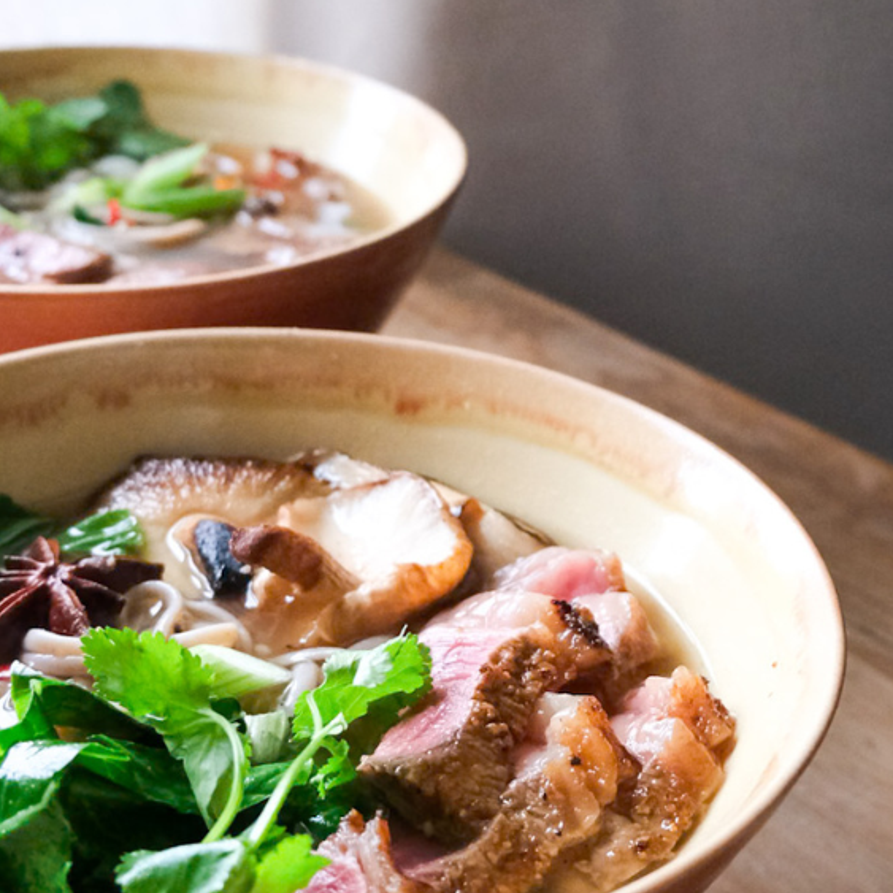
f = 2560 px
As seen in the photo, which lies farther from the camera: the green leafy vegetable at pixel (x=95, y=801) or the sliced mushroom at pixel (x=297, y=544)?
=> the sliced mushroom
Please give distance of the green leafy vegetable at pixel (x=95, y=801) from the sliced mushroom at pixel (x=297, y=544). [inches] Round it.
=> 3 inches
